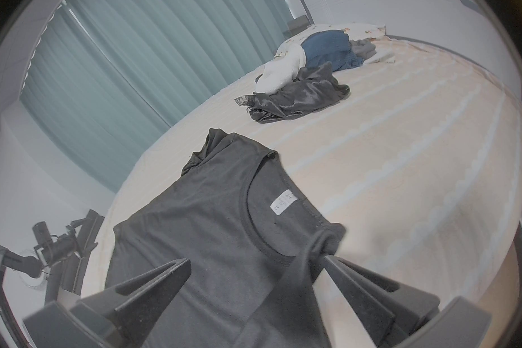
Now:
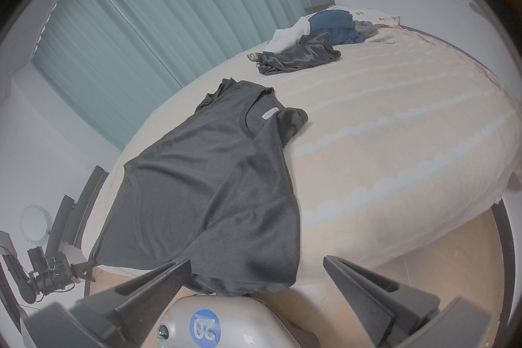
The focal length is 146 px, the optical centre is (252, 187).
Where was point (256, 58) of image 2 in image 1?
[246, 102]
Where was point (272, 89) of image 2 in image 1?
[276, 152]
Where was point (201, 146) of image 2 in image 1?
[195, 241]
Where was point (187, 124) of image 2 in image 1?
[174, 193]
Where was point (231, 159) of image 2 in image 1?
[240, 283]
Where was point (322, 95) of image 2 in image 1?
[349, 168]
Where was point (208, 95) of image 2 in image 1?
[194, 154]
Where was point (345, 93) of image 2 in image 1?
[379, 163]
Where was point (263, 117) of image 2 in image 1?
[273, 208]
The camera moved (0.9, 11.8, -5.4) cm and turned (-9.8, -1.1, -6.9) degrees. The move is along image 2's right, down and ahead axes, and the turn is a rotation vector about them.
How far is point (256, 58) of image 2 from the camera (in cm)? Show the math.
Same point in image 1: (246, 102)
Lens distortion: too large to triangulate
Estimated depth ≈ 35.0 cm
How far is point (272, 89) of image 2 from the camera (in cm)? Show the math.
Same point in image 1: (276, 152)
Lens distortion: too large to triangulate
Estimated depth ≈ 27.4 cm
